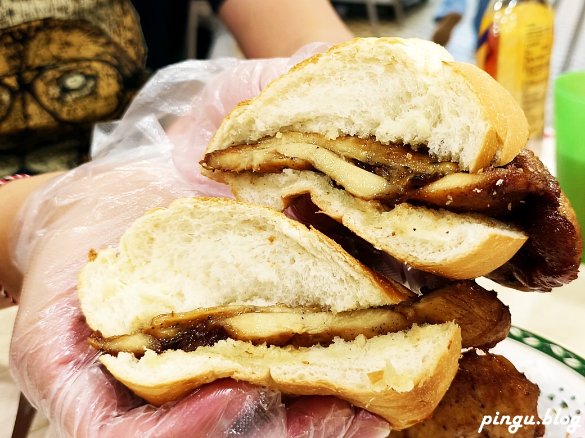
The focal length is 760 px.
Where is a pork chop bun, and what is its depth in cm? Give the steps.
Location: (257, 311)
Endpoints: (81, 271), (455, 361)
Size in the image = √((455 - 81)² + (361 - 271)²) = 385 px
Actual size ≈ 10.0 cm
Distance = focal length × actual size / size in the image = 760 × 10.0 / 385 = 19.7 cm
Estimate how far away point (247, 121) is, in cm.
22.8
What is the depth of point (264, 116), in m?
0.225
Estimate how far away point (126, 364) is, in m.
0.192
